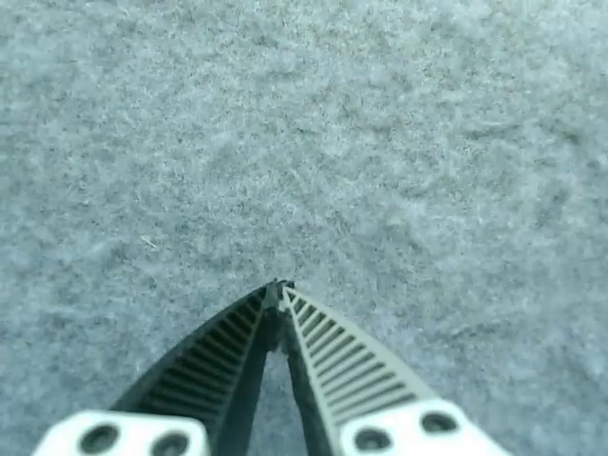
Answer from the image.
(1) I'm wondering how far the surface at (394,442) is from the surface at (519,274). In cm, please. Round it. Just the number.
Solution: 11
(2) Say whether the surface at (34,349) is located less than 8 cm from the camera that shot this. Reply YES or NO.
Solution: NO
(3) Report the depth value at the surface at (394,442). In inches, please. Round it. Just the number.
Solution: 3
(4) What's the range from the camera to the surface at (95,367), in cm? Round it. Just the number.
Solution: 14
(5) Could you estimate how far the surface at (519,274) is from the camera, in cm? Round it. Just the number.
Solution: 15
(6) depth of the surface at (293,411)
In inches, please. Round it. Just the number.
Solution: 6
